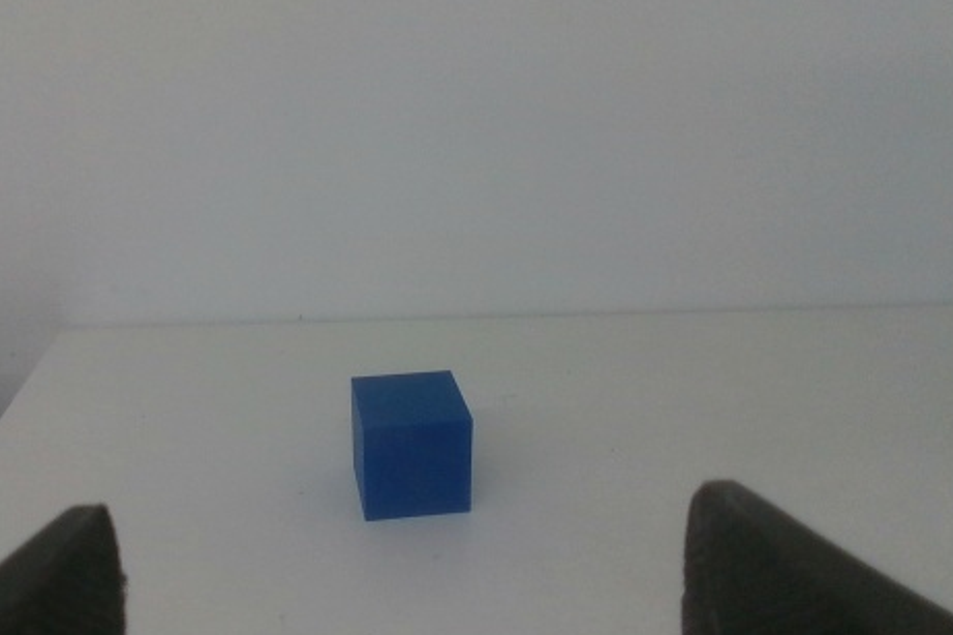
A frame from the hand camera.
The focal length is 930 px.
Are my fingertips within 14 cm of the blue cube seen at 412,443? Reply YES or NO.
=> NO
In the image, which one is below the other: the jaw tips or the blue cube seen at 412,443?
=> the jaw tips
